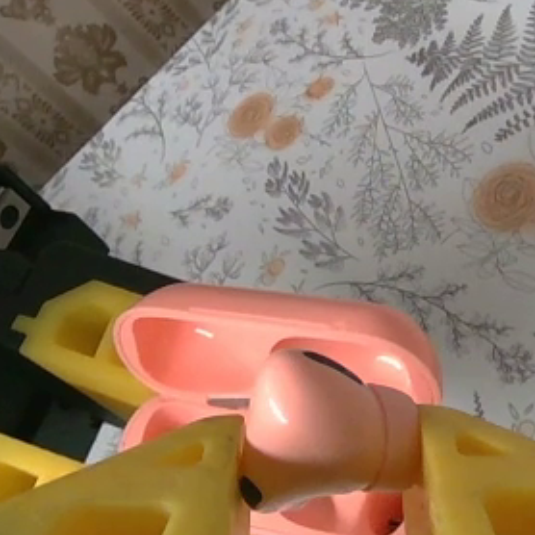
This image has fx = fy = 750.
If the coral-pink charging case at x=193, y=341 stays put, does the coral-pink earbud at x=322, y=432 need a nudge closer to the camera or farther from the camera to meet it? Farther
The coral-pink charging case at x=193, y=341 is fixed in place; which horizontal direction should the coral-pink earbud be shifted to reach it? Left
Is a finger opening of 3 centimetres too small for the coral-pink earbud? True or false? False
